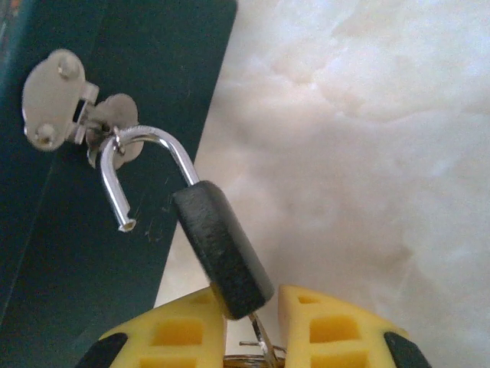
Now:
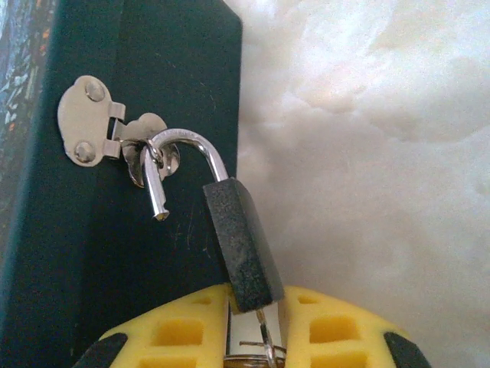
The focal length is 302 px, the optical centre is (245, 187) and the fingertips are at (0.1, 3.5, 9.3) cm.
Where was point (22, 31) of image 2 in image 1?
out of view
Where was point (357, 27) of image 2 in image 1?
[326, 10]
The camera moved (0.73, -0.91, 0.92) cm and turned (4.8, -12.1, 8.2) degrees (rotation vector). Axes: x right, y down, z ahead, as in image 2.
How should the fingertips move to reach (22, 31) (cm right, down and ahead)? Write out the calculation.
Same point in image 1: out of view, so can't triangulate
Depth ≈ 7.9 cm
Right of the camera = (x − centre x) × depth / focal length = (22 − 245) × 7.9 / 302 = -5.8 cm
Down from the camera = (y − centre y) × depth / focal length = (31 − 187) × 7.9 / 302 = -4.1 cm
From the fingertips = (right, down, depth) − fingertips = (-5.8, -4.1, 7.9) − (0.1, 3.5, 9.3) = (-5.9, -7.6, -1.4) cm
Between the fingers? no
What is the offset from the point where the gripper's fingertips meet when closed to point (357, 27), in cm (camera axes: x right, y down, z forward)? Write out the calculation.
Same point in image 1: (326, 10)
Lens distortion: small
With the camera's turn undone = (326, 10) rotated by (-4.8, 12.1, -8.2) degrees = (368, 17)
Shift in x = 368 − 357 = 11 px
Pixels from centre = 368 − 245 = 123 px
Depth = (focal length × move right − pixels from centre × move ahead) / shift = (302 × 0.73 − 123 × 0.92) / 11 = (220.46 − 113.16) / 11 = 107.3 / 11 = 9.8 cm
Right of the camera = (x − centre x) × depth / focal length = (357 − 245) × 9.8 / 302 = 3.6 cm
Down from the camera = (y − centre y) × depth / focal length = (27 − 187) × 9.8 / 302 = -5.2 cm
From the fingertips = (right, down, depth) − fingertips = (3.6, -5.2, 9.8) − (0.1, 3.5, 9.3) = (3.5, -8.7, 0.5) cm
Between the fingers? no
